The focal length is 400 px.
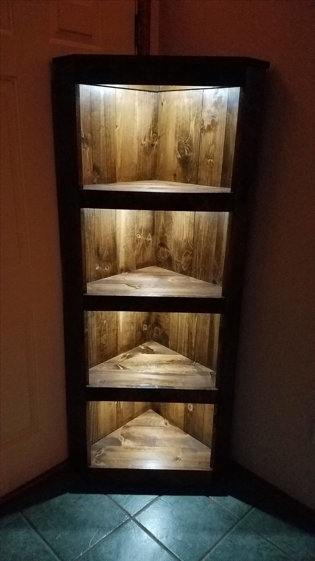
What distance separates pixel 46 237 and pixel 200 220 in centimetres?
64

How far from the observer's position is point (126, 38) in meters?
1.63

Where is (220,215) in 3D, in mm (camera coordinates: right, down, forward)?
(250, -255, 1577)

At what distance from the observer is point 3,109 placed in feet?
4.45

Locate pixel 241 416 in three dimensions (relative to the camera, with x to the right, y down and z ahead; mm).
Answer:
(387, 625, 1832)

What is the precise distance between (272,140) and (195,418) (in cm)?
130

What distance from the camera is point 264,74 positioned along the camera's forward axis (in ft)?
4.51

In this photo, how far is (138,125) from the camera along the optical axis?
168 cm

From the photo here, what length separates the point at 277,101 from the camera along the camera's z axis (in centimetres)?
143

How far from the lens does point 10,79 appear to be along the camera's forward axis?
136 cm

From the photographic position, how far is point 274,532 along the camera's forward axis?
1594 millimetres

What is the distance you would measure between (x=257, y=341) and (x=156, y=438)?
0.72 metres

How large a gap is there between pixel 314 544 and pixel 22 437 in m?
1.24

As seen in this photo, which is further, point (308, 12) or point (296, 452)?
point (296, 452)

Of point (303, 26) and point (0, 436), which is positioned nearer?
point (303, 26)

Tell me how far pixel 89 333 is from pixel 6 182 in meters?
0.71

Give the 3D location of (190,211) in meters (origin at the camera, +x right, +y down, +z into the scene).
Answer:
(0.12, -0.26, 1.48)

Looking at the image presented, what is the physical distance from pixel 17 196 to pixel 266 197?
3.08 ft

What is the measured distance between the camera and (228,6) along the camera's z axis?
1.49 metres

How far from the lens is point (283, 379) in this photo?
5.39ft

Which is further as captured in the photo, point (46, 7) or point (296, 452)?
point (296, 452)
